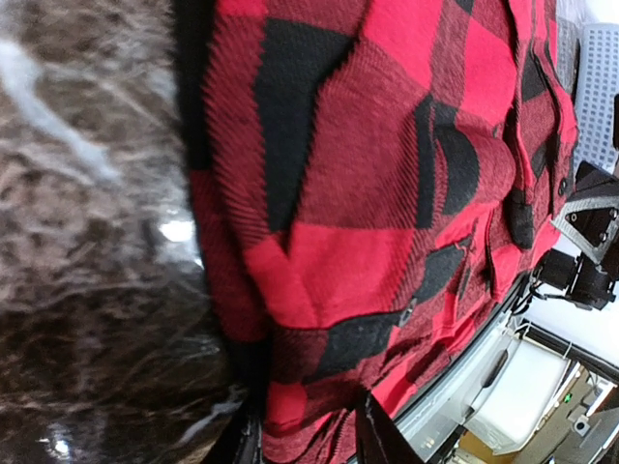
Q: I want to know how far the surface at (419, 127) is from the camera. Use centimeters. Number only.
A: 7.6
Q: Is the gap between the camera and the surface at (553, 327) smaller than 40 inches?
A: Yep.
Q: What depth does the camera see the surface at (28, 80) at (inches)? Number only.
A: 1.3
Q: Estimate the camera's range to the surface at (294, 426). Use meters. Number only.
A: 0.089
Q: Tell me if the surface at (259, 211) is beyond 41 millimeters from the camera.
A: Yep.
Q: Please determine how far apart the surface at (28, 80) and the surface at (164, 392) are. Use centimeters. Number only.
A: 7.1
